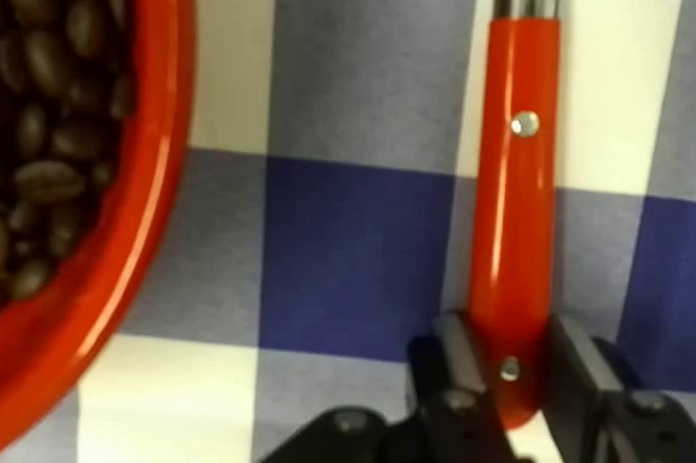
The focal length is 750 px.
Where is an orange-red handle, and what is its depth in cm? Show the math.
Location: (520, 200)
Endpoints: (475, 219), (553, 225)
Size in pixels = sqrt((553 - 475)**2 + (225 - 219)**2) = 78 px
Real size ~ 1.6 cm
Distance from the camera = focal length * real size / size in pixels = 750 * 1.6 / 78 = 15.4 cm
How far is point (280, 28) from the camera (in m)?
0.152
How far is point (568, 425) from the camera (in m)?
0.143
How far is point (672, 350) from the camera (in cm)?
17.0
